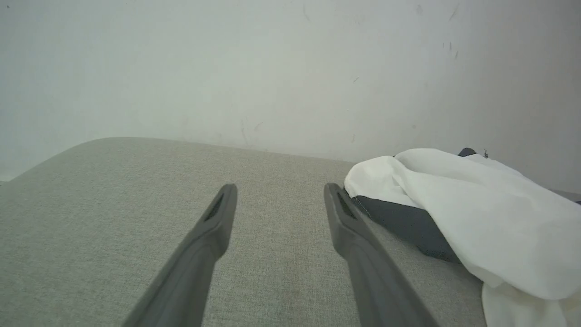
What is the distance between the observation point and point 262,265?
0.195 meters

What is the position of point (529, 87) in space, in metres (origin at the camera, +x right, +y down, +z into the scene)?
(0.496, -0.147, 0.436)

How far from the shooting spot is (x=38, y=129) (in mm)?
591

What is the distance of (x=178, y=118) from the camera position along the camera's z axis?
1.776 feet

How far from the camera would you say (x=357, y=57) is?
43.9 centimetres

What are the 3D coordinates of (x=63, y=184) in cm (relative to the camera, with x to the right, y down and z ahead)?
(-28.8, 3.2, 27.5)

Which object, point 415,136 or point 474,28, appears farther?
point 415,136

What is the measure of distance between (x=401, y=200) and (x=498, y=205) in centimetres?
8.1

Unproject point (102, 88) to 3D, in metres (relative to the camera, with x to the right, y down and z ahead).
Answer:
(-0.441, -0.167, 0.517)

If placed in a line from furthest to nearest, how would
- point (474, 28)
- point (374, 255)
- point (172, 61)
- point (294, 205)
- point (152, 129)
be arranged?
point (152, 129) → point (172, 61) → point (474, 28) → point (294, 205) → point (374, 255)

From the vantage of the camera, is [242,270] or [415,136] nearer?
[242,270]

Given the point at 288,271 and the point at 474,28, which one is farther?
the point at 474,28

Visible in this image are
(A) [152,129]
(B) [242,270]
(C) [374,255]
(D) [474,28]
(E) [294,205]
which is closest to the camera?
(C) [374,255]

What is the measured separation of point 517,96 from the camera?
0.448 metres

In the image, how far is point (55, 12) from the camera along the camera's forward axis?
17.10 inches

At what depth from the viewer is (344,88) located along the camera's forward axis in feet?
1.551

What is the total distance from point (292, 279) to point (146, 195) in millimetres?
195

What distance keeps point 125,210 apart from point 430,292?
0.308 m

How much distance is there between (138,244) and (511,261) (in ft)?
1.018

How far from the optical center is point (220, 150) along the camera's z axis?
0.387 meters

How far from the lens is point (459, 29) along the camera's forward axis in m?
0.397

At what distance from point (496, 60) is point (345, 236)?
0.558 meters

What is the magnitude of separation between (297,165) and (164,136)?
1.307 feet
